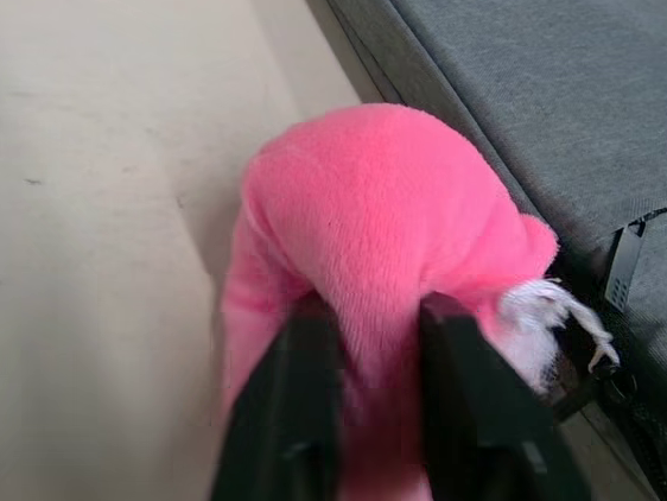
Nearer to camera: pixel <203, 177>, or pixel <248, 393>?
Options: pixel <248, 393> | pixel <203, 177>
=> pixel <248, 393>
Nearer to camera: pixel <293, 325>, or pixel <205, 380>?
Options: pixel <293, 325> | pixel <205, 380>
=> pixel <293, 325>
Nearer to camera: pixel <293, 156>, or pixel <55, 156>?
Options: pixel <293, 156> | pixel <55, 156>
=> pixel <293, 156>
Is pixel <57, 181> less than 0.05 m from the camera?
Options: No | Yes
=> No
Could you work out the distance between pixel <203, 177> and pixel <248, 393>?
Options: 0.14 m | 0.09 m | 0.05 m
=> 0.09 m
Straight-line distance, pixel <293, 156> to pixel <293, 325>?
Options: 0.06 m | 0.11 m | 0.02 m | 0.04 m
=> 0.04 m
